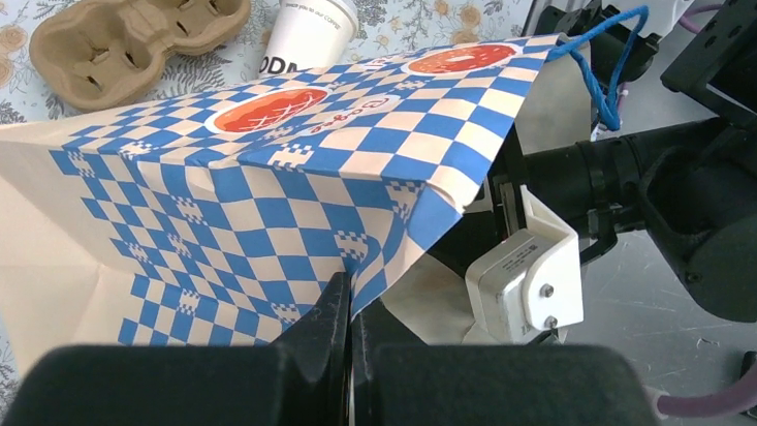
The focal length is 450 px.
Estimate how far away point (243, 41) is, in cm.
51.1
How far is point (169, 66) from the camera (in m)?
0.492
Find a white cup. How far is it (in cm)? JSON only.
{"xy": [316, 23], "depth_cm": 44.7}
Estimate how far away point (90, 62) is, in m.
0.461
